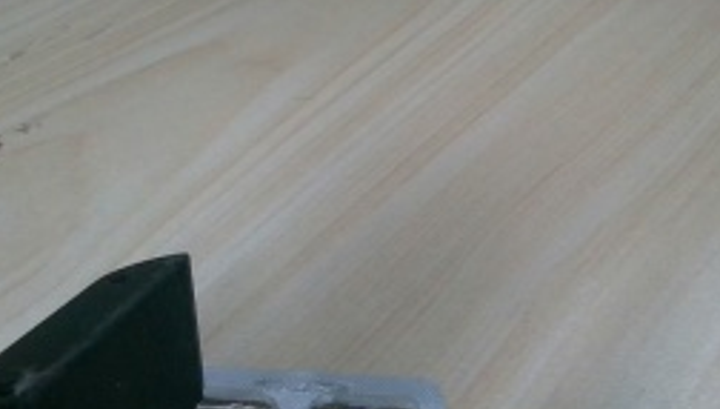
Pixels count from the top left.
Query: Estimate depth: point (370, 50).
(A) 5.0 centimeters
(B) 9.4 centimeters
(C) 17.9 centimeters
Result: C
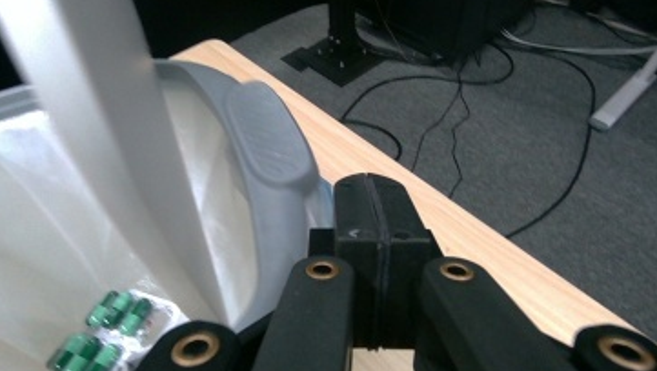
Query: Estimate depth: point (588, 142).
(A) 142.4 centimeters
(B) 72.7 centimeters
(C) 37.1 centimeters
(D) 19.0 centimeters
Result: A
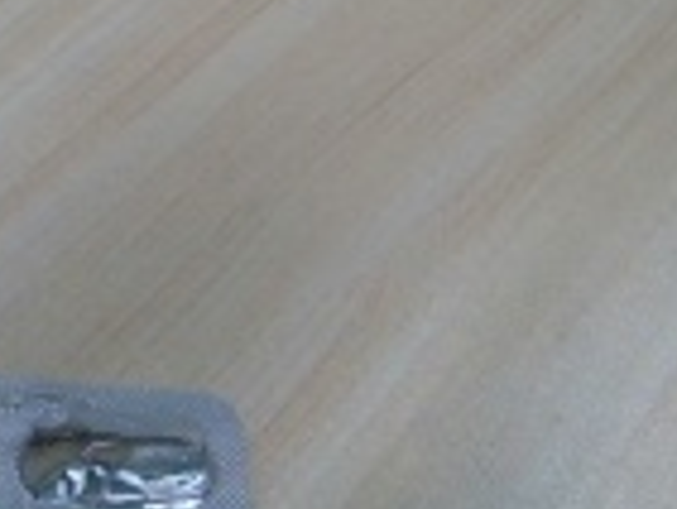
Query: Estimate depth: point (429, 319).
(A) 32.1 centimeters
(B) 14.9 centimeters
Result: B
